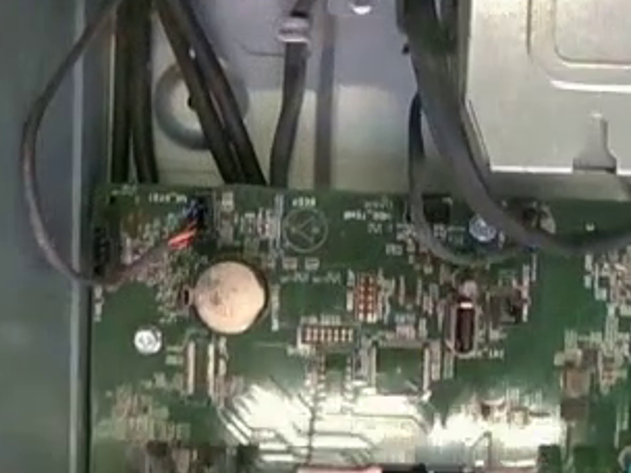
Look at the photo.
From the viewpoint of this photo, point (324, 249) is 0.239 m away.
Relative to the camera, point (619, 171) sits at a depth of 0.150 m.
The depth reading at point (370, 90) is 0.247 m.
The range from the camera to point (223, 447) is 0.247 m.
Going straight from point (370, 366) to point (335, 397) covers 0.014 m.
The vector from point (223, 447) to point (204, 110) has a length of 0.099 m.
